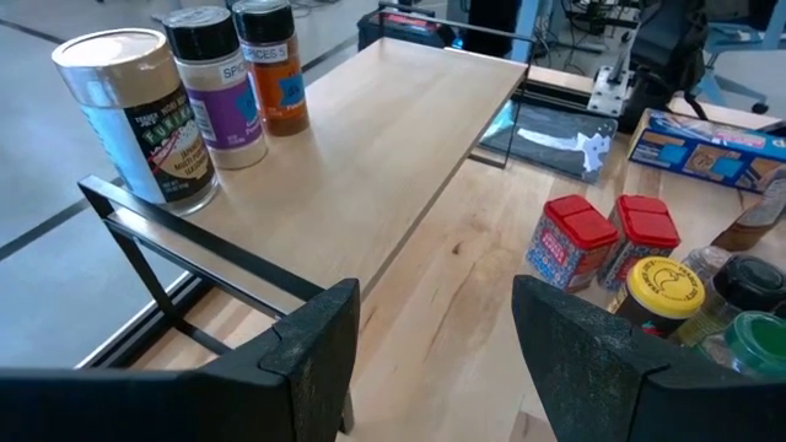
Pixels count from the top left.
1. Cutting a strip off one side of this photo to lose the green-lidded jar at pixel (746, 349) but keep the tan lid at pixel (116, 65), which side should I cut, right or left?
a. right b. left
a. right
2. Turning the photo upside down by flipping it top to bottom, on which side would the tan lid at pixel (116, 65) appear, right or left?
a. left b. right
a. left
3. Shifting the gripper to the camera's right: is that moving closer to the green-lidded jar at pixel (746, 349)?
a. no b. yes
b. yes
